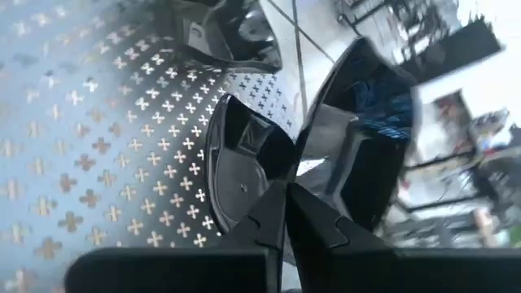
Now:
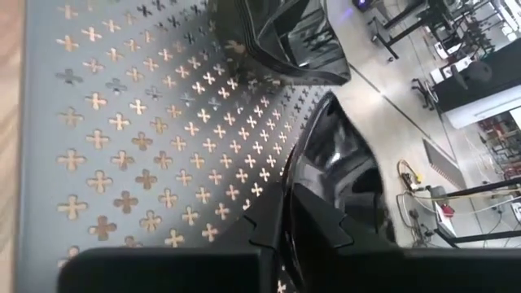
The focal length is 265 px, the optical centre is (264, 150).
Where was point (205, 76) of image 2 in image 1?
[143, 66]
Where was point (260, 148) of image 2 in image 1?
[198, 132]
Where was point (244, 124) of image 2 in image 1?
[183, 110]
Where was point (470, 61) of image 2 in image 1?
[427, 44]
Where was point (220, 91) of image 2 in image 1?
[158, 80]
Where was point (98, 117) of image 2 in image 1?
[33, 108]
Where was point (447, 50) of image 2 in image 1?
[408, 32]
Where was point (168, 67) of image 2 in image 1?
[105, 60]
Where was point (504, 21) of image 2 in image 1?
[457, 8]
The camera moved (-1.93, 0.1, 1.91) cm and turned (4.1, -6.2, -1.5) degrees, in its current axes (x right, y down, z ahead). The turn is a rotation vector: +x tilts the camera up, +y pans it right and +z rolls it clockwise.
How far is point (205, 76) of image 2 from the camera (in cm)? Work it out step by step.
Match in image 1: (143, 66)
Lens distortion: small
With the camera's turn undone = (143, 66) rotated by (-4.1, 6.2, 1.5) degrees = (180, 87)
Shift in x = 180 - 205 = -25 px
Pixels from centre = 180 - 264 = -84 px
Depth = (focal length * move right - pixels from centre * move ahead) / shift = (265 * (-1.93) - (-84) * 1.91) / (-25) = (-511.45 - (-160.44)) / (-25) = -351.01 / (-25) = 14.0 cm
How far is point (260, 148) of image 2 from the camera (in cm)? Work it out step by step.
Match in image 1: (198, 132)
Lens distortion: small
With the camera's turn undone = (198, 132) rotated by (-4.1, 6.2, 1.5) degrees = (228, 150)
Shift in x = 228 - 260 = -32 px
Pixels from centre = 228 - 264 = -36 px
Depth = (focal length * move right - pixels from centre * move ahead) / shift = (265 * (-1.93) - (-36) * 1.91) / (-32) = (-511.45 - (-68.76)) / (-32) = -442.69 / (-32) = 13.8 cm
